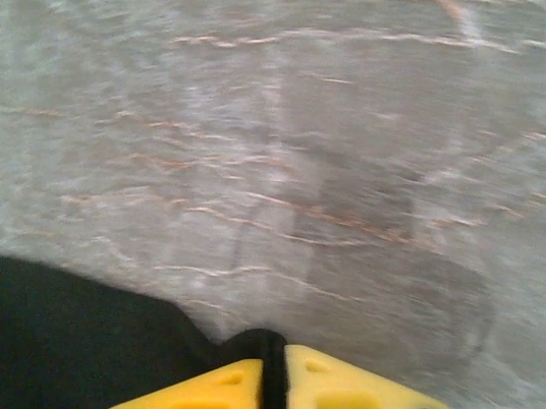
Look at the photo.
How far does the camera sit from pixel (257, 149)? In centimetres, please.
~9.8 cm
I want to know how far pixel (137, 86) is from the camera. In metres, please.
~0.104 m
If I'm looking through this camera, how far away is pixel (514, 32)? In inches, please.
~3.5 in
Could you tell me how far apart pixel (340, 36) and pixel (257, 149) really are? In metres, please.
~0.033 m
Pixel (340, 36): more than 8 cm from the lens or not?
Yes
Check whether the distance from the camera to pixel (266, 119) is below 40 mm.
No
